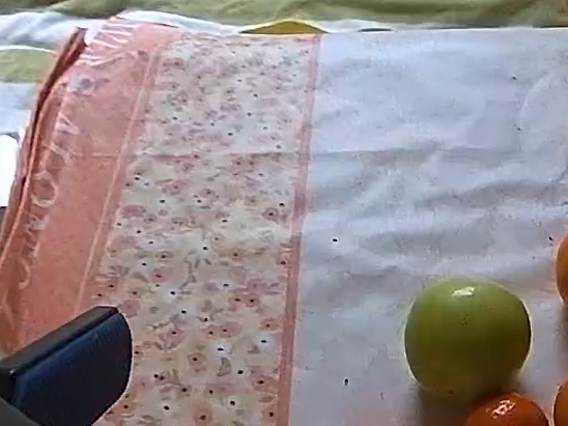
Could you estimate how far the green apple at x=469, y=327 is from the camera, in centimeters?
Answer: 31.3
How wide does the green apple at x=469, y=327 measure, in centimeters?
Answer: 5.3
